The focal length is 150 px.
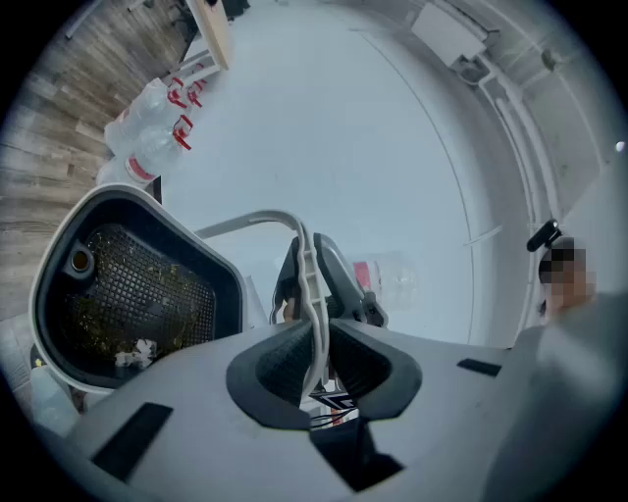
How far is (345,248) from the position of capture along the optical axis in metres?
0.69

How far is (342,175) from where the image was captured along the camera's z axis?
677 mm

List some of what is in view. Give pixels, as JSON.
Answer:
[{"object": "thin white handle", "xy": [256, 216]}, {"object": "grey-rimmed black-mesh container", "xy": [158, 275]}]

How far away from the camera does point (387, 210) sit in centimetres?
68.0

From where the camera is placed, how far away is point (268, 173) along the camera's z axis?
679 mm

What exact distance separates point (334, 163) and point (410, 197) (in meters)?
0.44

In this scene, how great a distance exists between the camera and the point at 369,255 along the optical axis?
2.130 ft

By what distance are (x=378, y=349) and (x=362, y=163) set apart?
0.81 meters

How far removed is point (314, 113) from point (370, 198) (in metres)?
0.58

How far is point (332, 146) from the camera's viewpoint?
2.189ft

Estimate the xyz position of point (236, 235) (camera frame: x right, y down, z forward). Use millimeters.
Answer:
(-381, -73, 674)

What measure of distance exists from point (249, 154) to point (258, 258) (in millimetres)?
555

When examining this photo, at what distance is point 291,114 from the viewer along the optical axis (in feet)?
2.12

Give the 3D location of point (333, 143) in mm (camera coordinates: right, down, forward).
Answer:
(94, -556, 666)

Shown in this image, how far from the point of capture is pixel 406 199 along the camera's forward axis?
2.220 feet
